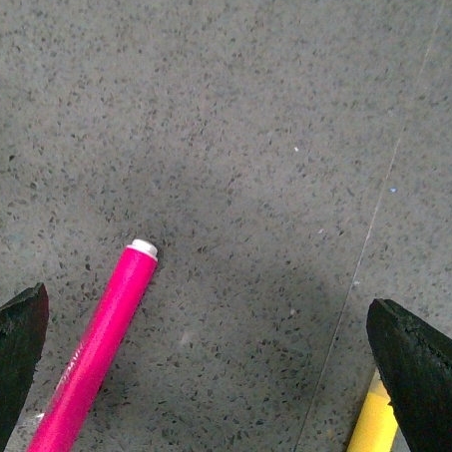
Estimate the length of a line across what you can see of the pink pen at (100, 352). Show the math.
Real size ≈ 1.4 cm
Edges: (80, 343), (112, 358)
Size in pixels = sqrt((112 - 80)^2 + (358 - 343)^2) = 35 px
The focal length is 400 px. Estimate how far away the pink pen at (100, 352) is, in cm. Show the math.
Distance = focal length * real size / size in pixels = 400 * 1.4 / 35 = 16.0 cm
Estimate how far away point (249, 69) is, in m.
0.215
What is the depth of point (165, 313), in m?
0.175
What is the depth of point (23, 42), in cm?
19.2
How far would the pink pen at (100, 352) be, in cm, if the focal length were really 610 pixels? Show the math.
Distance = focal length * real size / size in pixels = 610 * 1.4 / 35 = 24.4 cm
